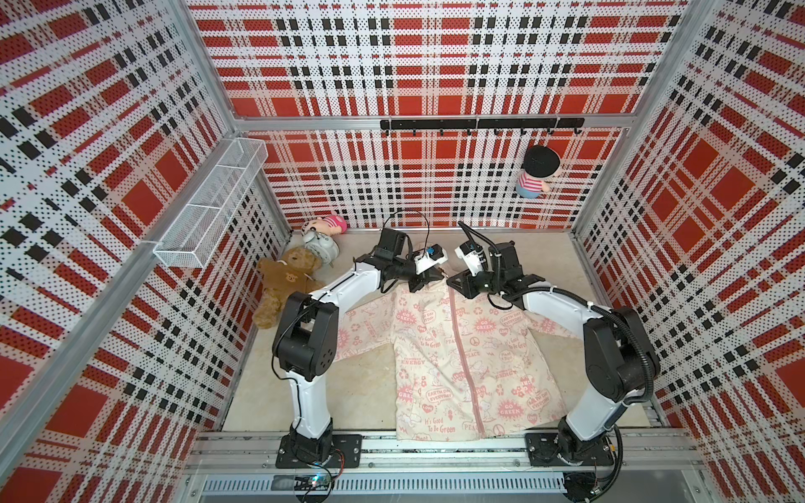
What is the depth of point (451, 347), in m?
0.927
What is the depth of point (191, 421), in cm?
75.9
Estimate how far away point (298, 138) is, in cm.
96.7
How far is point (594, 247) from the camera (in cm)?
117.6
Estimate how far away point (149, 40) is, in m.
0.655
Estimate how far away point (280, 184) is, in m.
1.099
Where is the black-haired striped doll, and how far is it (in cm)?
(540, 162), 94.2 cm
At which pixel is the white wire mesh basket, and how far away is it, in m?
(190, 239), 0.697 m
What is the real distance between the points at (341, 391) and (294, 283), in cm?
37.8
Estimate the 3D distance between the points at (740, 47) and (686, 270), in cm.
48.7
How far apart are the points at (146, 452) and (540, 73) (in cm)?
128.1
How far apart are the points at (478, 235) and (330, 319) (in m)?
0.384
